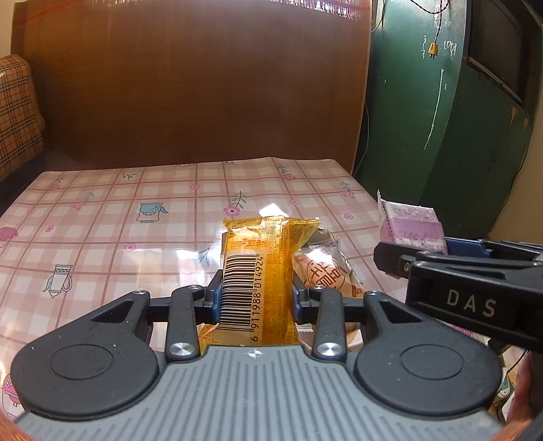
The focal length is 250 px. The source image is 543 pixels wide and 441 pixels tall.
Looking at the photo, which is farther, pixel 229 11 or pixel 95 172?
pixel 229 11

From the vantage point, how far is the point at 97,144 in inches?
37.41

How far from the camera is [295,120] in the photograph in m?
1.122

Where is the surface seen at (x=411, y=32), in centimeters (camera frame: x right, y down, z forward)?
(61.0, -73.2, 66.6)

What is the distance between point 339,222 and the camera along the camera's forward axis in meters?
0.472

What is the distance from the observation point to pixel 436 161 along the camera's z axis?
2.411 ft

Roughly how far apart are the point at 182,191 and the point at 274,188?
0.201 metres

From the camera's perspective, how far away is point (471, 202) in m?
0.892

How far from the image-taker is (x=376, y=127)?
1079 millimetres

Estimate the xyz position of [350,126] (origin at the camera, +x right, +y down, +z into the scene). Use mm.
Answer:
(458, -445, 1171)

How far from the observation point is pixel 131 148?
3.308 ft

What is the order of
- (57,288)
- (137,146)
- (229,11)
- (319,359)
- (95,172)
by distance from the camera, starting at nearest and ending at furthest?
(319,359)
(57,288)
(95,172)
(229,11)
(137,146)

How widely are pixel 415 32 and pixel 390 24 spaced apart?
7.34 inches

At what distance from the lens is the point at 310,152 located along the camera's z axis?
3.983 ft

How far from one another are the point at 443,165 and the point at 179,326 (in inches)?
39.92

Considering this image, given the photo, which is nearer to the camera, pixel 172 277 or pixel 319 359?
pixel 319 359

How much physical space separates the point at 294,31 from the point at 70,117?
3.656 feet
